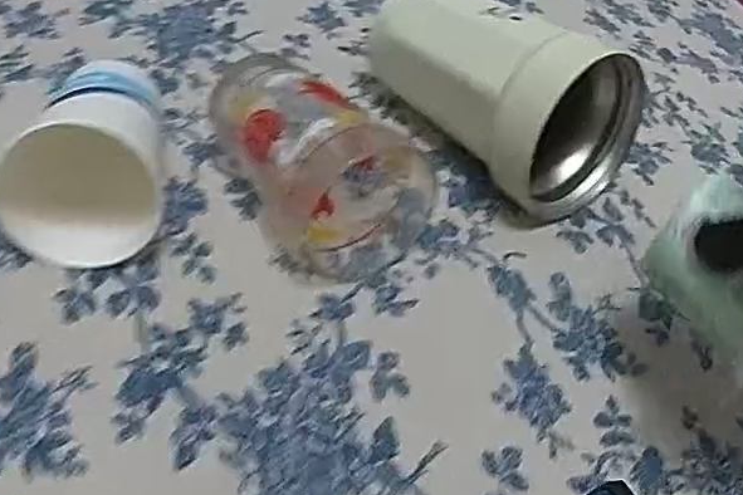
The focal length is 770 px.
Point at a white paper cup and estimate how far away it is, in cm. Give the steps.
Pixel: (87, 179)
Endpoints: (36, 119), (159, 235)
Apparent span = sqrt((159 - 36)**2 + (235 - 119)**2) = 169 px
Physical span ~ 6.9 cm
Distance = focal length * physical span / apparent span = 770 * 6.9 / 169 = 31.4 cm
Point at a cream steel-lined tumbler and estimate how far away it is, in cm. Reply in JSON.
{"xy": [514, 109], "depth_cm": 32.3}
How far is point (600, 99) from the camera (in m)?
0.37
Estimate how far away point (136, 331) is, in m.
0.30
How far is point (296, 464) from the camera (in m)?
0.27
